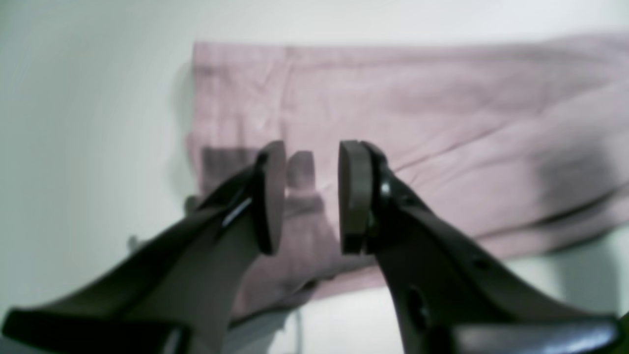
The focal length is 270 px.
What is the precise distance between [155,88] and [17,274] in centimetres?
17.7

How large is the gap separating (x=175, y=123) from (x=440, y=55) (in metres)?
0.23

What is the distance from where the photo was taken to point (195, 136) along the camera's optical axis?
213 mm

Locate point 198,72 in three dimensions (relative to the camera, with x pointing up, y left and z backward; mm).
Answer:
(90, 101, -221)

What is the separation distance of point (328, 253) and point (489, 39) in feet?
0.74

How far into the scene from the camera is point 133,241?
204mm

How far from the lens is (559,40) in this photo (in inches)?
8.99

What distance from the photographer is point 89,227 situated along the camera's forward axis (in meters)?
0.20

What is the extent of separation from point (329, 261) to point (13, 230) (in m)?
0.25

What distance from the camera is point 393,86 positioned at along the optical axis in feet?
0.72

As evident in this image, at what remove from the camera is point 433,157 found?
0.700 feet

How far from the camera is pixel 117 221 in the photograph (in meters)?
0.21

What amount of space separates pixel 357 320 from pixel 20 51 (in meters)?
0.36

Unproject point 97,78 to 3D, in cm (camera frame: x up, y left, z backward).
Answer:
(8.5, 18.5, -22.0)

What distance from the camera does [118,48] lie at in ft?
0.73

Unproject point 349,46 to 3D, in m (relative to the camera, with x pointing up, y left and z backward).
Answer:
(0.113, -0.025, -0.225)

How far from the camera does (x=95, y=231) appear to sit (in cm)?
20.4

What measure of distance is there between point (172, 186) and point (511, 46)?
30.6 centimetres
